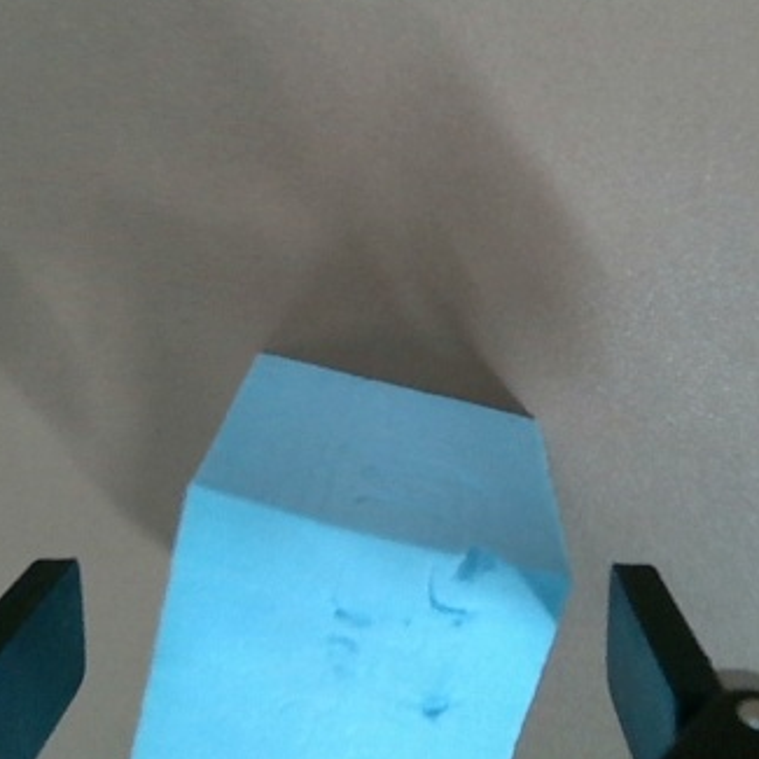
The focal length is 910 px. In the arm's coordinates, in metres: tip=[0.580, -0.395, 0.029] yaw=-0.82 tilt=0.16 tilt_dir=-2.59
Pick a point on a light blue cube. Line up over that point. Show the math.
Light blue cube: at (351, 615)
Going straight down, the gripper lands at: (345, 616)
Error right in the picture ≈ 0.004 m
Error up in the picture ≈ 0.016 m
Picture right, in the arm's axes = (cos(yaw), sin(yaw)) = (cos(-0.82), sin(-0.82)) = (0.682, -0.731)
Picture up, in the arm's axes = (-sin(yaw), cos(yaw)) = (0.731, 0.682)
Move = error right · picture right + error up · picture up = 0.004 · (0.682, -0.731) + 0.016 · (0.731, 0.682) = (0.014, 0.008) m
Target = tip + move = (0.580, -0.395) + (0.014, 0.008) = (0.594, -0.387) m
Length of the move = √(0.014² + 0.008²) = 0.016 m
Lined up before the move (within 0.02 m)? 0.016 < 0.02, so yes
